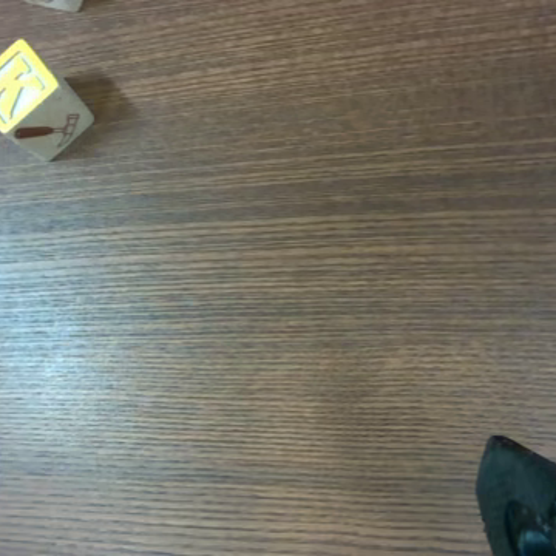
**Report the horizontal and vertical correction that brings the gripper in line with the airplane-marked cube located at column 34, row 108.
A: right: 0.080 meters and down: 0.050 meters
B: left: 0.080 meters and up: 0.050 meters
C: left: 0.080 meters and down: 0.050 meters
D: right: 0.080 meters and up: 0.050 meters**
B

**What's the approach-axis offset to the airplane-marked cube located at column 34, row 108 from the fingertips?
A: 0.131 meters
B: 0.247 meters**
A

